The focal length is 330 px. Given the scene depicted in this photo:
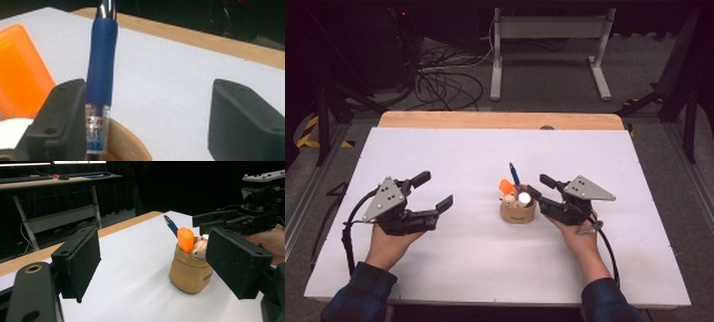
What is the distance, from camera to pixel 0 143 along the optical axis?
0.296ft

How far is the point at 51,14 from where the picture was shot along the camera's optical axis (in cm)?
56.7

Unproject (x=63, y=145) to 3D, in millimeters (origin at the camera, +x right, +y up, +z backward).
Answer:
(-17, -14, -68)

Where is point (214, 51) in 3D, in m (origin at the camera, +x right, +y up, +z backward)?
(0.094, 0.039, -0.444)

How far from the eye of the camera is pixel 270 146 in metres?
0.07

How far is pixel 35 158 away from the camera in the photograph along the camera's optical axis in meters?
0.07

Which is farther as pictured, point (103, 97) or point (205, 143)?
point (205, 143)

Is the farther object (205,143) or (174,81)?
(174,81)

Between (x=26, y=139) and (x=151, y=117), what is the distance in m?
0.22

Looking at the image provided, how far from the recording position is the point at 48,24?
1.701 ft

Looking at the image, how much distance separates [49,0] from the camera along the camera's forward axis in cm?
125.0

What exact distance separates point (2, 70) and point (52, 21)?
1.406 feet

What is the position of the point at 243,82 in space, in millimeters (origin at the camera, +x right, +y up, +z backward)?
(101, -2, -334)

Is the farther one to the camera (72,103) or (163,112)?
(163,112)

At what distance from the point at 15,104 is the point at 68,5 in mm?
1271

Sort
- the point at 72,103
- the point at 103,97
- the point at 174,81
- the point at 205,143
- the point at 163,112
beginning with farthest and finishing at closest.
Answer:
the point at 174,81 → the point at 163,112 → the point at 205,143 → the point at 103,97 → the point at 72,103

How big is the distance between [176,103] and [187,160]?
0.08m

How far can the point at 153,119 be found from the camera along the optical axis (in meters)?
0.28

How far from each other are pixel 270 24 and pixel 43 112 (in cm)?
199.4

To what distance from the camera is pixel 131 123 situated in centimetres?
27.5

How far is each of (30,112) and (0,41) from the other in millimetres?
31

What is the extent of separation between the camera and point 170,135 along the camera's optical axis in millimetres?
260

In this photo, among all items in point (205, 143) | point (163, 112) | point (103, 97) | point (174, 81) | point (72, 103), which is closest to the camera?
point (72, 103)
